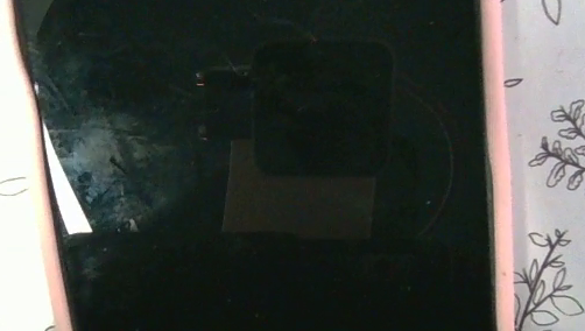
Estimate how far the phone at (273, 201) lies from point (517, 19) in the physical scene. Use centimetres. Best guess: 5.2 cm.
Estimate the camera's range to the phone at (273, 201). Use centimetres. The phone at (273, 201) sits about 8.8 cm away.
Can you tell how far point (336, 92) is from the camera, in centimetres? Maybe 8.6 cm.
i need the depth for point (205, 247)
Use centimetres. About 8.9 cm.
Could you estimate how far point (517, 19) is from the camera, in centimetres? Around 8.7 cm.
